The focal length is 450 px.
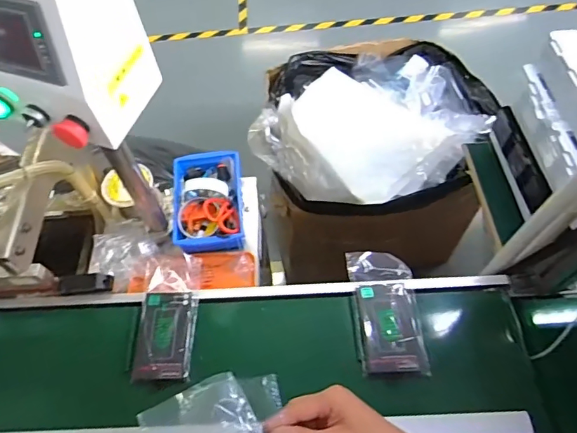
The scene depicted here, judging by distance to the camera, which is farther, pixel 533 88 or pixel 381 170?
pixel 381 170

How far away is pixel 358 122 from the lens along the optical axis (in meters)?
1.132

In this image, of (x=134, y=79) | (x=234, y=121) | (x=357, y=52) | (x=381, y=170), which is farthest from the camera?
(x=234, y=121)

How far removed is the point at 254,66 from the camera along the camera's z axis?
2.287 meters

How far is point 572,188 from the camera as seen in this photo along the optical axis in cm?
63.7

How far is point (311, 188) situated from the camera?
112.6 centimetres

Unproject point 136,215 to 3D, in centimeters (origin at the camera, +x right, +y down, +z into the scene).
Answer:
(-31.1, -0.3, 91.4)

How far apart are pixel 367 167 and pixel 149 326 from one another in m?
0.614

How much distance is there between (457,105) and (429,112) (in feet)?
0.261

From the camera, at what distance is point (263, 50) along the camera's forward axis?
2222 millimetres

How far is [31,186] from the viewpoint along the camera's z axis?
645 mm

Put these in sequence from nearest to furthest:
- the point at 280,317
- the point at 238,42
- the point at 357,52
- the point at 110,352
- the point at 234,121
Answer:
the point at 110,352, the point at 280,317, the point at 357,52, the point at 238,42, the point at 234,121

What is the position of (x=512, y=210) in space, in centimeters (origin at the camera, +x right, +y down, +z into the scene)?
(43.2, -1.4, 90.7)

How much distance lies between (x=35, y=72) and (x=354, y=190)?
2.528 ft

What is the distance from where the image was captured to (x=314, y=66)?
1291 millimetres

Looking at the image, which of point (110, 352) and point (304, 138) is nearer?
point (110, 352)

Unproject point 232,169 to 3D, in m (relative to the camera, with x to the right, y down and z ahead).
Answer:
(-0.113, -0.095, 0.906)

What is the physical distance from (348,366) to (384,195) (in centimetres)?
42.9

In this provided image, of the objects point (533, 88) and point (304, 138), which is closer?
point (533, 88)

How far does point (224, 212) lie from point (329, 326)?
282 millimetres

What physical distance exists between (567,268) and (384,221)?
1.552ft

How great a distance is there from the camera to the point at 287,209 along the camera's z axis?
1.142m

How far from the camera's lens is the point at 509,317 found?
750 millimetres
